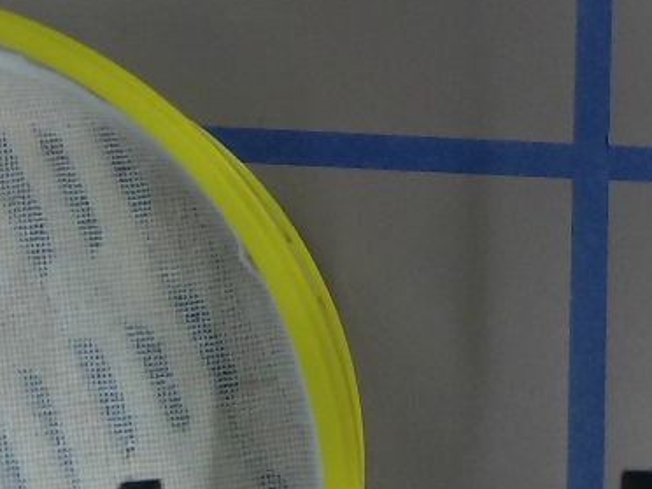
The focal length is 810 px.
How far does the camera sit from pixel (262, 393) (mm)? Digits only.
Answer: 200
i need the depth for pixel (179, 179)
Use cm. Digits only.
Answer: 19.8
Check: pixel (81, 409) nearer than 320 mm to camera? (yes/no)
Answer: yes
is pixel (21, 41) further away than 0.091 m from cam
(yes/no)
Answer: yes
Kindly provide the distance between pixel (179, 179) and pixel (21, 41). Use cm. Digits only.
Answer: 4.8
